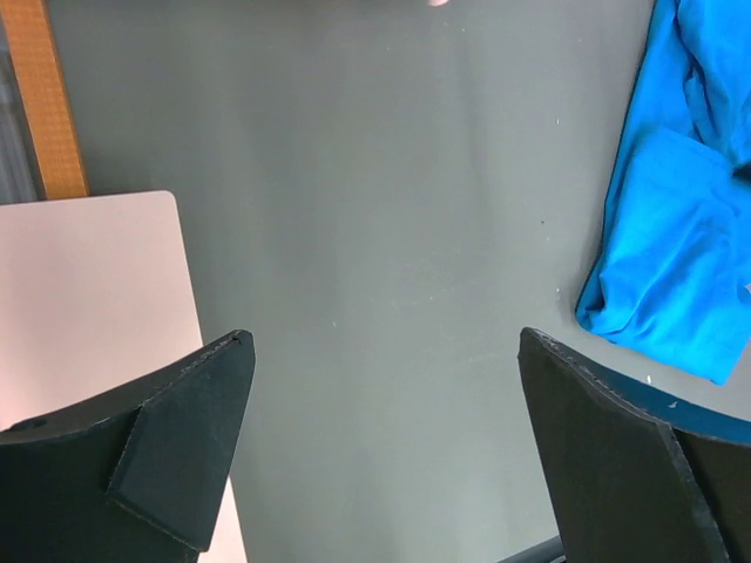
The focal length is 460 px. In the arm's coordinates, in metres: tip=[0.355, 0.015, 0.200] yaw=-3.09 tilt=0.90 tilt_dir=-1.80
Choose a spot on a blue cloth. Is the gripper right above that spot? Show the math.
Blue cloth: pixel (665, 296)
Where the gripper would land: (302, 304)
Error right in the image ~ 0.309 m
Error up in the image ~ -0.001 m
Image right, in the arm's axes = (cos(yaw), sin(yaw)) = (cos(-3.09), sin(-3.09)) = (-0.999, -0.052)
Image up, in the arm's axes = (-sin(yaw), cos(yaw)) = (0.052, -0.999)
Move = error right * image right + error up * image up = 0.309 * (-0.999, -0.052) + (-0.001) * (0.052, -0.999) = (-0.309, -0.015) m
Target = tip + move = (0.355, 0.015) + (-0.309, -0.015) = (0.046, 0.000) m
Length of the move = sqrt((-0.309)**2 + (-0.015)**2) = 0.309 m
Lined up (within 0.02 m)? 0.309 >= 0.02, so no
